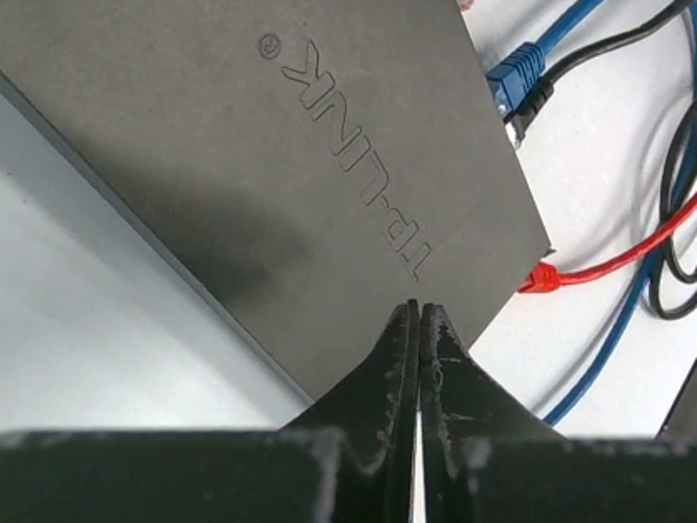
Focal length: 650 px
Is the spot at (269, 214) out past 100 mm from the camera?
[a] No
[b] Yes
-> [b] Yes
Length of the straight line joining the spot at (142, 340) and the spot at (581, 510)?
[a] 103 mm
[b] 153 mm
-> [b] 153 mm
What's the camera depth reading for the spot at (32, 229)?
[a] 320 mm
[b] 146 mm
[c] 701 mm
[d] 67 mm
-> [b] 146 mm
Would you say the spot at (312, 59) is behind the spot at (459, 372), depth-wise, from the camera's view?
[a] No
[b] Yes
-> [b] Yes
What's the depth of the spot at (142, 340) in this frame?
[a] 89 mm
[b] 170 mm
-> [b] 170 mm
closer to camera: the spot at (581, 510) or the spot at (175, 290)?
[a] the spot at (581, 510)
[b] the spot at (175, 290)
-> [a] the spot at (581, 510)
